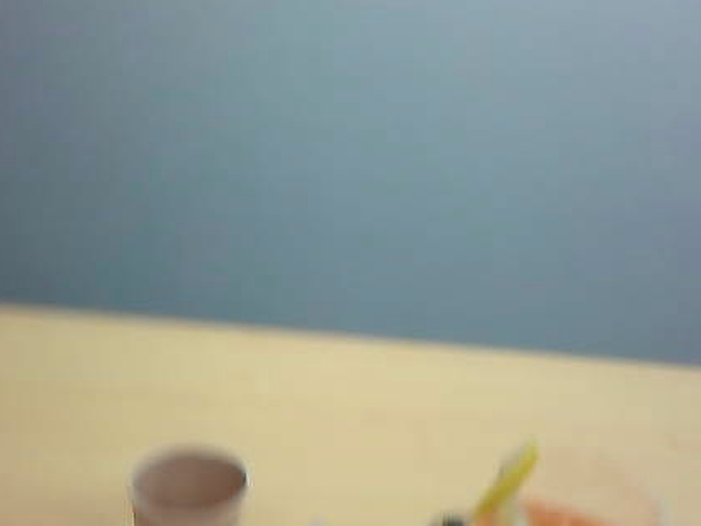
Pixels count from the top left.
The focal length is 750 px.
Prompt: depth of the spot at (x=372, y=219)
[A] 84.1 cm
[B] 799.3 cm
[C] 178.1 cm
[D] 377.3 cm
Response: C

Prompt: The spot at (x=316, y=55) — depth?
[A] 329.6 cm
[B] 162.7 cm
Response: B

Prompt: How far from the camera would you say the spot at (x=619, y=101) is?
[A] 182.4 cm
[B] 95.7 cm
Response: A

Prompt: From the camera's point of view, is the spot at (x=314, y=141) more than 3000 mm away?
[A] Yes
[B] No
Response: B

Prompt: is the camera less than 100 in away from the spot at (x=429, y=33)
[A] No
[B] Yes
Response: B

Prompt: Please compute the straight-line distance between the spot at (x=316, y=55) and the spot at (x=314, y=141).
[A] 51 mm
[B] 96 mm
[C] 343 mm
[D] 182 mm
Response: D

